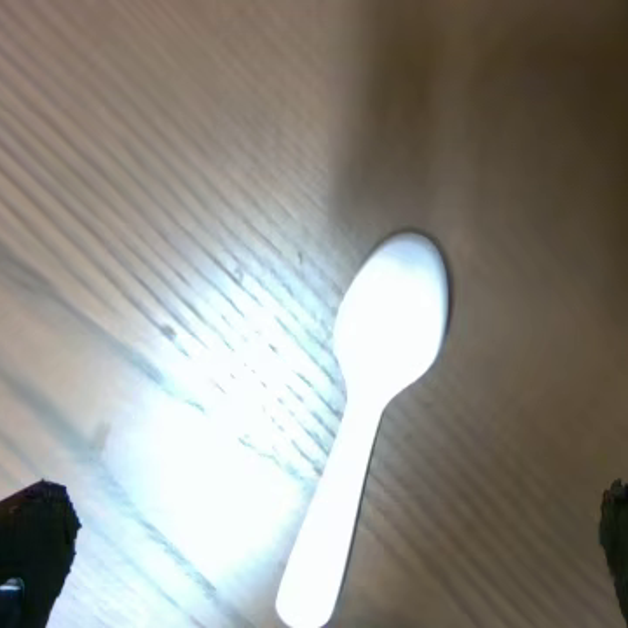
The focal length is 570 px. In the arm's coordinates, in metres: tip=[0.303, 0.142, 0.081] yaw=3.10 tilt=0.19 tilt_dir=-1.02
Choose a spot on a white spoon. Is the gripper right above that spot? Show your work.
White spoon: at (391, 320)
Where the gripper would land: (360, 333)
Offset right in the image: about 0.010 m
Offset up in the image: about 0.004 m
Image right, in the arm's axes = (cos(yaw), sin(yaw)) = (cos(3.10), sin(3.10)) = (-0.999, 0.042)
Image up, in the arm's axes = (-sin(yaw), cos(yaw)) = (-0.042, -0.999)
Move = offset right * image right + offset up * image up = 0.010 * (-0.999, 0.042) + 0.004 * (-0.042, -0.999) = (-0.010, -0.004) m
Goal = tip + move = (0.303, 0.142) + (-0.010, -0.004) = (0.293, 0.138) m
Length of the move = sqrt((-0.010)^2 + (-0.004)^2) = 0.011 m
Lined up (within 0.02 m)? 0.011 < 0.02, so yes
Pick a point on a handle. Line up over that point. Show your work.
Handle: at (321, 548)
Where the gripper would land: (360, 333)
Offset right in the image: about -0.012 m
Offset up in the image: about -0.088 m
Image right, in the arm's axes = (cos(yaw), sin(yaw)) = (cos(3.10), sin(3.10)) = (-0.999, 0.042)
Image up, in the arm's axes = (-sin(yaw), cos(yaw)) = (-0.042, -0.999)
Move = offset right * image right + offset up * image up = -0.012 * (-0.999, 0.042) + (-0.088) * (-0.042, -0.999) = (0.016, 0.087) m
Goal = tip + move = (0.303, 0.142) + (0.016, 0.087) = (0.319, 0.229) m
Length of the move = sqrt(0.016^2 + 0.087^2) = 0.088 m
Lined up before the move (within 0.02 m)? 0.088 >= 0.02, so no
